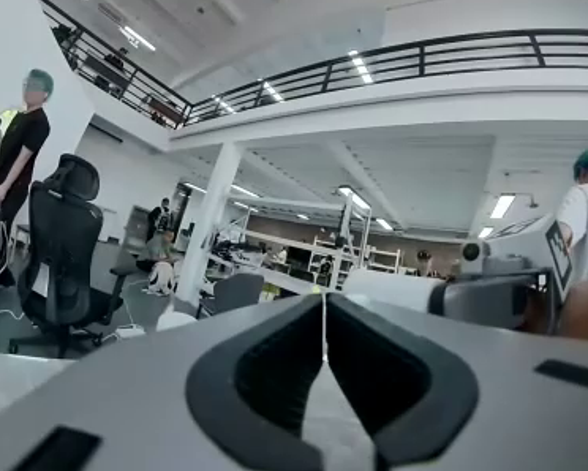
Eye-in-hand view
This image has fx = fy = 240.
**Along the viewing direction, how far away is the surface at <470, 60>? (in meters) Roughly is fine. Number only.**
1.6

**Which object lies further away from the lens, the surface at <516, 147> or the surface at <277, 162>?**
surface at <277, 162>

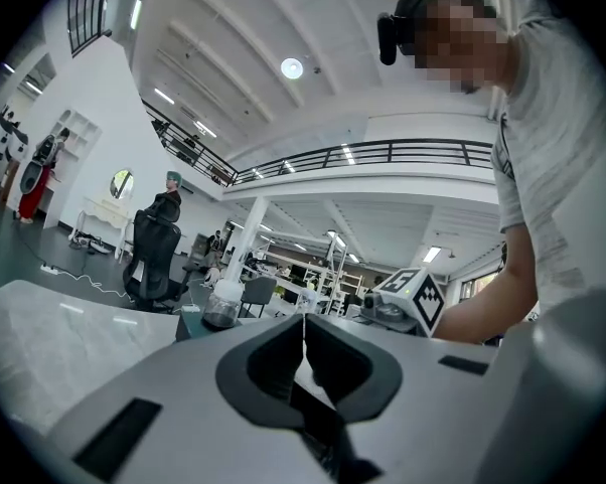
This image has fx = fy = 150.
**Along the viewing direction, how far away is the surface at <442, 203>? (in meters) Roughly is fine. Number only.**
1.5

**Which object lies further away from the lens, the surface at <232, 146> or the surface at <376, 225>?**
surface at <232, 146>

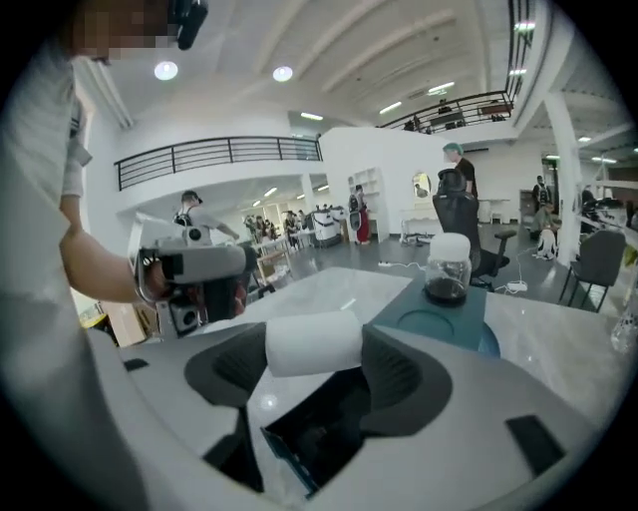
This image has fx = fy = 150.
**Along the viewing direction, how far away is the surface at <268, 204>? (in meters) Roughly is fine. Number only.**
6.0

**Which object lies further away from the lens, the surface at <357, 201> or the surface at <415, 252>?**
surface at <357, 201>

